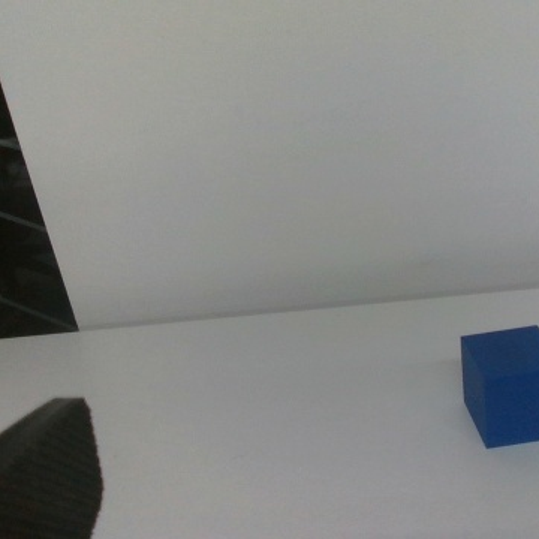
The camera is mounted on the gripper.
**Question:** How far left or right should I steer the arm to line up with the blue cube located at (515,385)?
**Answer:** For the blue cube located at (515,385): 3.9 inches right.

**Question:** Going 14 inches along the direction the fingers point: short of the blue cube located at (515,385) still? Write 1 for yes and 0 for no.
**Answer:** 0

